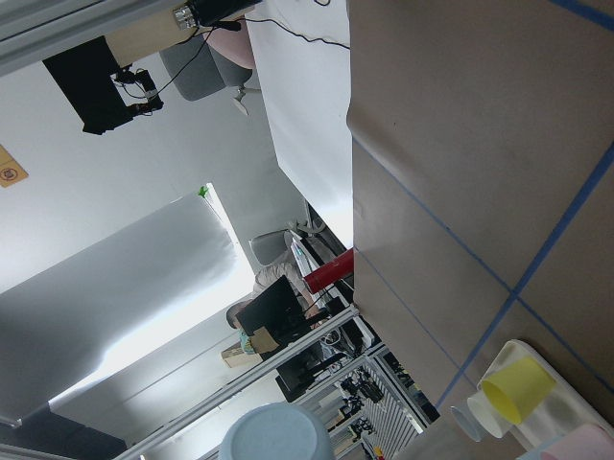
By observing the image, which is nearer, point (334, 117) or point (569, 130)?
point (569, 130)

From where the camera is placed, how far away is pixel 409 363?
4.238 ft

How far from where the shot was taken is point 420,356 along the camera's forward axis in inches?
46.13

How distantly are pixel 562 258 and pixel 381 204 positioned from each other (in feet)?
1.34

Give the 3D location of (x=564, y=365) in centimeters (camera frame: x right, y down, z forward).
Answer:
(35.8, 19.2, 61.8)

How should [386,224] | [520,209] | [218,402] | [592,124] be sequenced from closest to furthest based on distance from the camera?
[592,124] < [520,209] < [386,224] < [218,402]

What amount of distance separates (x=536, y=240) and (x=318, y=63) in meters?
0.70

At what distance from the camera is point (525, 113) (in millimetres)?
454

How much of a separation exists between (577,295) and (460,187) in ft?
0.65

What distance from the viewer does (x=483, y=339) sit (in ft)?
2.62

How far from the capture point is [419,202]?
74.3 centimetres

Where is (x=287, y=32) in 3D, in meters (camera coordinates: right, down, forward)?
(-0.052, -0.492, 1.110)

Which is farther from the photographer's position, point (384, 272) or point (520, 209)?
point (384, 272)

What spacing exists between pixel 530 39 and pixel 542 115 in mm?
75

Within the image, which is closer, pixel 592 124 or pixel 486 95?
pixel 592 124

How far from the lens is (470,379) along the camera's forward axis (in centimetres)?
94.5

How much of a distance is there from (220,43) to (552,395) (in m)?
1.32

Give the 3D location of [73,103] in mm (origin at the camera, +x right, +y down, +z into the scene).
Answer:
(-591, -317, 1115)

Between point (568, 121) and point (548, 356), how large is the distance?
0.38 m

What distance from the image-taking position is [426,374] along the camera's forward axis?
1.20 metres

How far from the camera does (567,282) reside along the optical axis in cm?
52.6

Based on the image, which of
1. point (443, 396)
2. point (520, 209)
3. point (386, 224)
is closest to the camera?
point (520, 209)

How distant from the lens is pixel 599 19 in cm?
34.2
